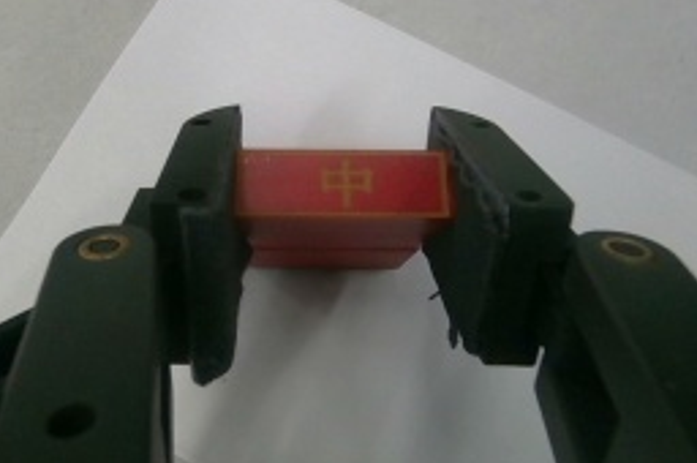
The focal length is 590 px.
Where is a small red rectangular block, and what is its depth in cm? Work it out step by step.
Location: (338, 208)
Edges: (238, 209), (450, 209)
Apparent size = 450 − 238 = 212 px
True size ≈ 3.2 cm
Distance from the camera = focal length × true size / apparent size = 590 × 3.2 / 212 = 8.9 cm
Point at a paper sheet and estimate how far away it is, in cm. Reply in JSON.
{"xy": [360, 423], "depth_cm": 12.0}
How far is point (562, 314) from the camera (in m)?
0.079
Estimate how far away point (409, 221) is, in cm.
8.9
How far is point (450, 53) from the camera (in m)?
0.140
